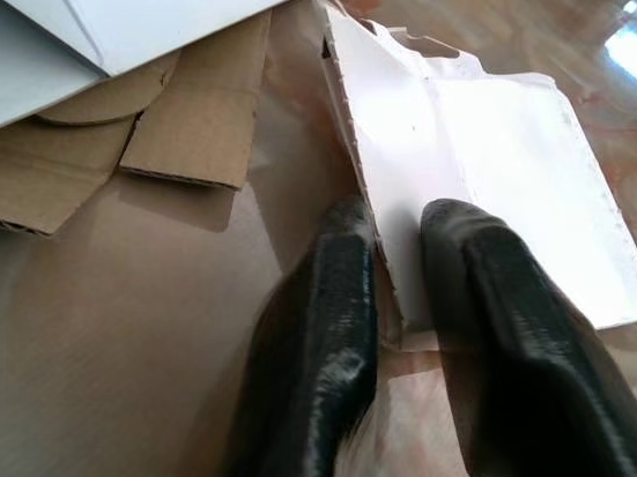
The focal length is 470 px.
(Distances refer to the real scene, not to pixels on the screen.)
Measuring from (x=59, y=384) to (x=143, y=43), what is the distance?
0.062 metres

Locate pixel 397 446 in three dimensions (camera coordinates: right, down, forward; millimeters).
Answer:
(15, 40, 92)

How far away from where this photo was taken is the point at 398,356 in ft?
0.322

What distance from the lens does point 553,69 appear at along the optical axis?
24.0 centimetres

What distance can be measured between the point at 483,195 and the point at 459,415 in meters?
0.067

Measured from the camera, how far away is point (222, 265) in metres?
0.098

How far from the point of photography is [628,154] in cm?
21.9

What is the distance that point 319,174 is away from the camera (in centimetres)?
12.2

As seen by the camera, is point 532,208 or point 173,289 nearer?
point 173,289

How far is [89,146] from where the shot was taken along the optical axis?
0.090 metres

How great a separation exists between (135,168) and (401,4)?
16.5 cm

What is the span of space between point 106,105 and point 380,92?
0.070 m

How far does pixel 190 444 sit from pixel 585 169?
0.492ft

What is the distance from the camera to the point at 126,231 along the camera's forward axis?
3.67 inches

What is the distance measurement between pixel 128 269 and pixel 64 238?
13 mm

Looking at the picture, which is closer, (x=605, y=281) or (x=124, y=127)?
(x=124, y=127)

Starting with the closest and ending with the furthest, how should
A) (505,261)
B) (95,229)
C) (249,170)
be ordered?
(505,261) → (95,229) → (249,170)

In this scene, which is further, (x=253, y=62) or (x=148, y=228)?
(x=253, y=62)

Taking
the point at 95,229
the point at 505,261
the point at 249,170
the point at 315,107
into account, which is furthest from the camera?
the point at 315,107

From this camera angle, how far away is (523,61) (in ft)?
0.754

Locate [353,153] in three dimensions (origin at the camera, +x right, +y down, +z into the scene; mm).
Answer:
(9, -22, 119)

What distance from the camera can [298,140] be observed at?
0.127 metres

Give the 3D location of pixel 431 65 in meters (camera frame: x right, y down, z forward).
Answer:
(0.036, -0.056, 0.150)
